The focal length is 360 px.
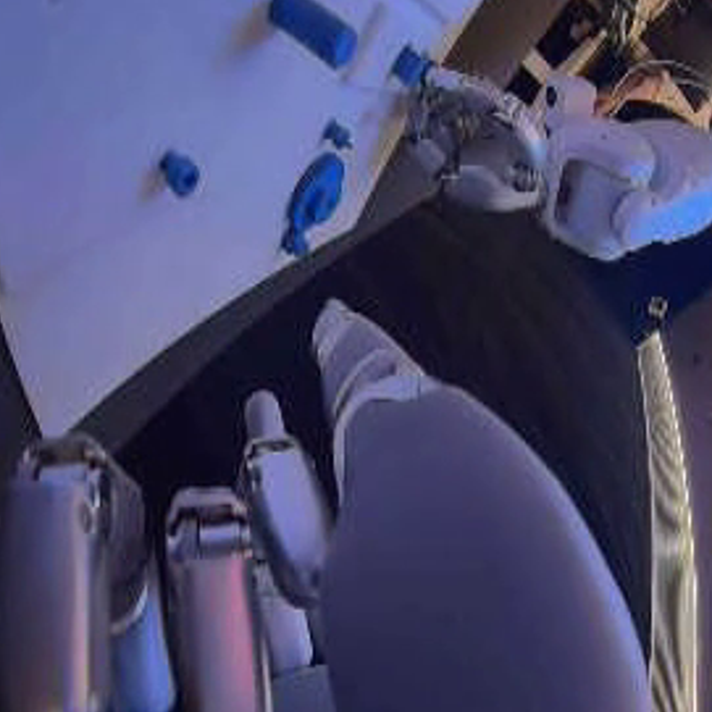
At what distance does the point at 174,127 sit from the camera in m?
0.130

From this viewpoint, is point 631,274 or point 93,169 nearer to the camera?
point 93,169

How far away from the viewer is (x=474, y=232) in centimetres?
158.1

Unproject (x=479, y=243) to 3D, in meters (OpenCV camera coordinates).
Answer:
(0.549, -0.426, 1.548)

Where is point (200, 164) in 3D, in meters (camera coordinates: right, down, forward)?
(-0.076, -0.079, 0.163)

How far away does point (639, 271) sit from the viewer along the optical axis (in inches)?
84.71

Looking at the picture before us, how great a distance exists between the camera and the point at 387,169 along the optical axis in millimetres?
433

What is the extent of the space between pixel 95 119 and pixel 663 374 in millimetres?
2791

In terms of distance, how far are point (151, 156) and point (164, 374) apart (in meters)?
0.191

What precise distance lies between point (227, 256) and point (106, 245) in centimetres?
11.7

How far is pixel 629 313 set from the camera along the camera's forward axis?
2.246 m

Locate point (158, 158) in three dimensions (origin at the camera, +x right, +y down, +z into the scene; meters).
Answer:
(-0.082, -0.071, 0.134)

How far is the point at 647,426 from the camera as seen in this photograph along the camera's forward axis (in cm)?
167.5

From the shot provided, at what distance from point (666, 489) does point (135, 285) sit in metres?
2.074

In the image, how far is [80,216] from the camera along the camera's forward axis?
112mm

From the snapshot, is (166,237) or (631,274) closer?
(166,237)

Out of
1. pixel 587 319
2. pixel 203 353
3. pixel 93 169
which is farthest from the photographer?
pixel 587 319

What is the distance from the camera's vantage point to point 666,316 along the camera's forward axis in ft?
7.032

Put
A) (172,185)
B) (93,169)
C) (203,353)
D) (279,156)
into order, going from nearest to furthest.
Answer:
(93,169) → (172,185) → (279,156) → (203,353)

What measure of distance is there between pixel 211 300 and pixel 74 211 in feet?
0.534

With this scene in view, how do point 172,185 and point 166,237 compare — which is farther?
point 166,237

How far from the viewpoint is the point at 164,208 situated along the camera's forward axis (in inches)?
6.25

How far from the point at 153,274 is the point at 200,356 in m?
0.153
